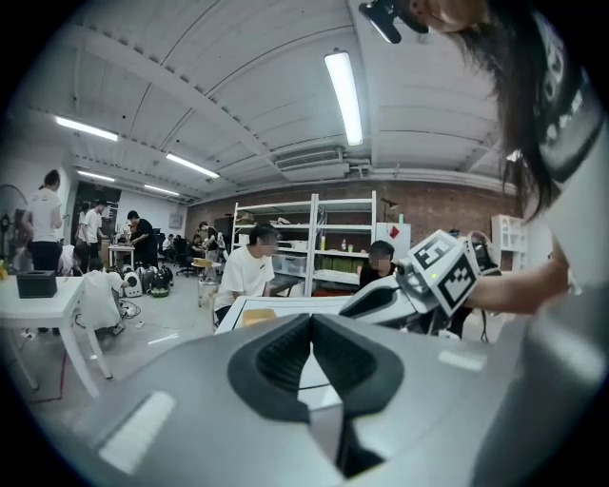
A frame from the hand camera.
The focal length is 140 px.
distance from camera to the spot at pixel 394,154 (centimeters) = 231.6
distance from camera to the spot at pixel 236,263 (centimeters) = 102.7
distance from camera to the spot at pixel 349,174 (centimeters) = 288.6
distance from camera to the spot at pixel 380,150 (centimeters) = 230.3
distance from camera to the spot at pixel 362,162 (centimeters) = 245.0
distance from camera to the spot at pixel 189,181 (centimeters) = 382.0
